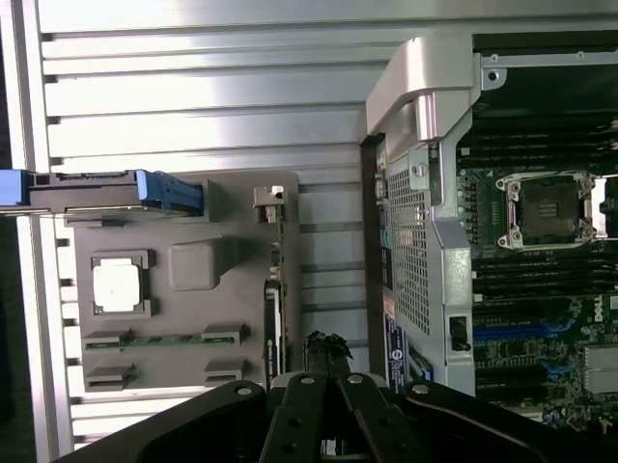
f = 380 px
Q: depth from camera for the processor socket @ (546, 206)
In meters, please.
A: 0.364 meters
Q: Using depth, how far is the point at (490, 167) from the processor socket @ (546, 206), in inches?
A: 2.6 inches
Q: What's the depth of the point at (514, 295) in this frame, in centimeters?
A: 36.7 centimeters
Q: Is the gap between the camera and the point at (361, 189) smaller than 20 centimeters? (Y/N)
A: N
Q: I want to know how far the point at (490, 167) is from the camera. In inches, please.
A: 14.3 inches
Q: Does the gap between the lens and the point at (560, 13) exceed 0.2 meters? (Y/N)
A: Y
